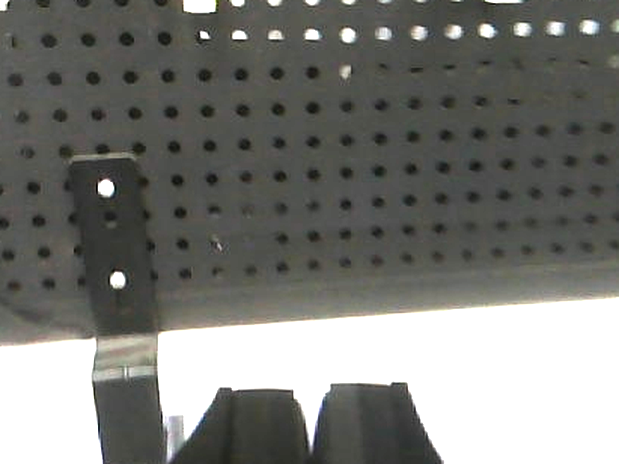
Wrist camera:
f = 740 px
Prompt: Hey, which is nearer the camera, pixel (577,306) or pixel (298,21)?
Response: pixel (298,21)

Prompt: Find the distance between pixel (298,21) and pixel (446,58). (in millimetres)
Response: 70

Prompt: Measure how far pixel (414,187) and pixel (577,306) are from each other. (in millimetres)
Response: 116

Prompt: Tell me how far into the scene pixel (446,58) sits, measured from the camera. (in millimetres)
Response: 343

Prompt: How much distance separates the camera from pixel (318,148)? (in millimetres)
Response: 351

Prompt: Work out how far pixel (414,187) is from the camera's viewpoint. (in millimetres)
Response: 365

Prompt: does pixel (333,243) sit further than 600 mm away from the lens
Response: nope

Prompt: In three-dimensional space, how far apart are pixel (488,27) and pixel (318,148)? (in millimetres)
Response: 95

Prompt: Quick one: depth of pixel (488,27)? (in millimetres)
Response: 342

